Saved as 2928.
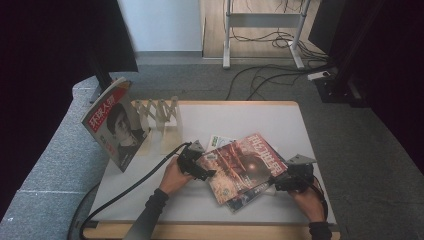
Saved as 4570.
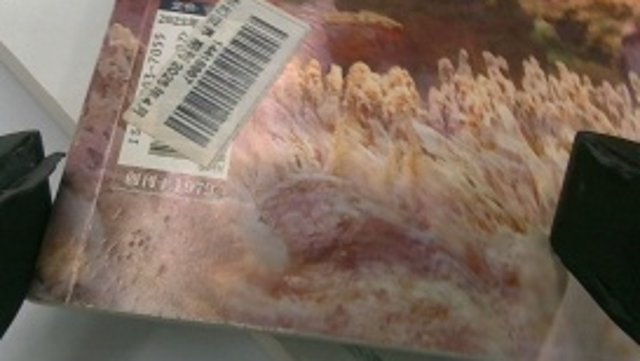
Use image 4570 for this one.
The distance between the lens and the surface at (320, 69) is 9.7 centimeters.
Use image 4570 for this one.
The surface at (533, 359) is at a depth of 8.6 centimeters.
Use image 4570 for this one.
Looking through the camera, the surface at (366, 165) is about 9.2 centimeters away.
